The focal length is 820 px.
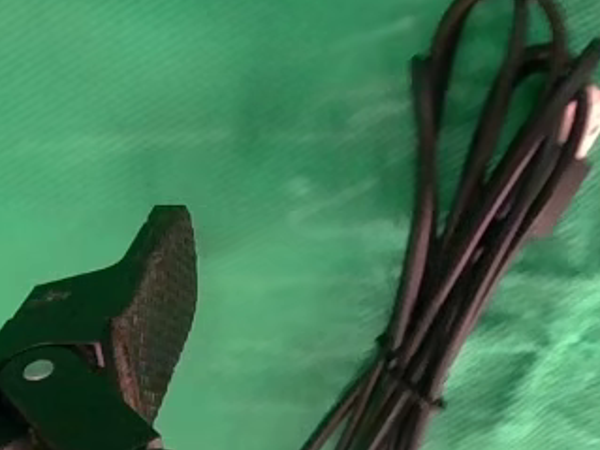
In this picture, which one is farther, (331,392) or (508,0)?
(331,392)

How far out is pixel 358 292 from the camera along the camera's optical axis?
167 millimetres

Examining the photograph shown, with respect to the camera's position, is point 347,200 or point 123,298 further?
point 347,200

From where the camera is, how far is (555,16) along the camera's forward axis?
143mm

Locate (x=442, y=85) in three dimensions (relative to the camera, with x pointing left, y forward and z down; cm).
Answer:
(-2.7, 14.9, -2.6)

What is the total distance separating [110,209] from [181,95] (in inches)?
1.07

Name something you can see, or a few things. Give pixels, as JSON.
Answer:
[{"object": "thin looped cable", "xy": [459, 277]}]

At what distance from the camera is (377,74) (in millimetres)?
153

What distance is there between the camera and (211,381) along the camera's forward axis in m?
0.177

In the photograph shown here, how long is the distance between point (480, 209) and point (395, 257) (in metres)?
0.021

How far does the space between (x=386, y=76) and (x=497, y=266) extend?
0.042 m

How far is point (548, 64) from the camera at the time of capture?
147 mm

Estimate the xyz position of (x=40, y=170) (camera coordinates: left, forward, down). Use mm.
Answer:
(49, 165, -11)

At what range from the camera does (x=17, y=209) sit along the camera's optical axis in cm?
16.7

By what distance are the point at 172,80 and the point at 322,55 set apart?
2.8 cm

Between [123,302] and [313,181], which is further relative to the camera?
[313,181]

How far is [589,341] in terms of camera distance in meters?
0.167

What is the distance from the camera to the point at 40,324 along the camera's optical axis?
0.115 m
